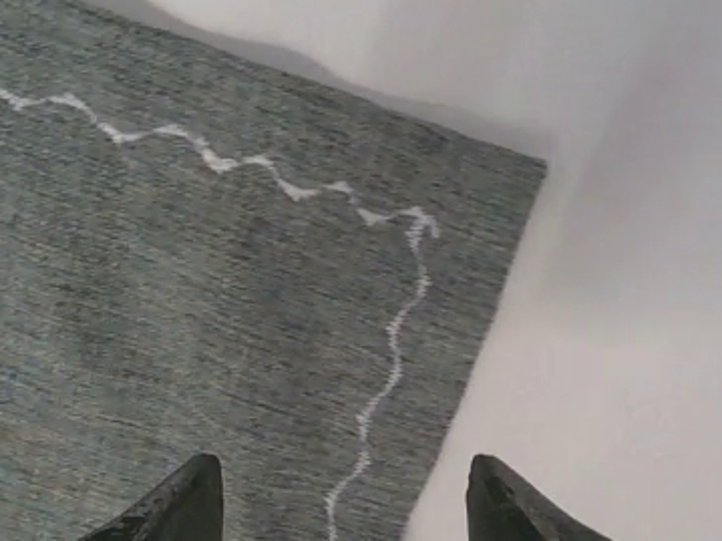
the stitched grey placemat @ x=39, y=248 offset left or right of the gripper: Left 65 mm.
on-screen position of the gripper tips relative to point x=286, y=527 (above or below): Above.
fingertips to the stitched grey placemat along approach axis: 47 mm.
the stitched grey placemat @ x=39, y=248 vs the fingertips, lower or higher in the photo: Higher.
